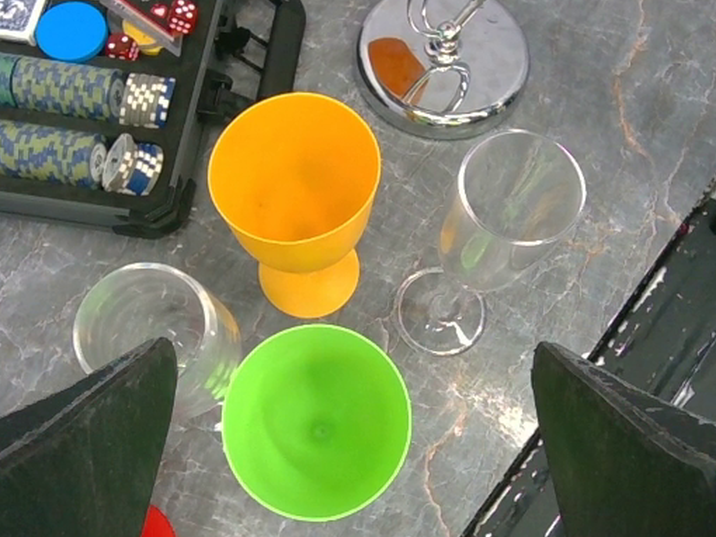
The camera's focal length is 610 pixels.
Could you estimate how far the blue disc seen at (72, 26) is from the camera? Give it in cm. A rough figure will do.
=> about 44 cm
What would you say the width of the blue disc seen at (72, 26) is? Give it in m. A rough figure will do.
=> about 0.05 m
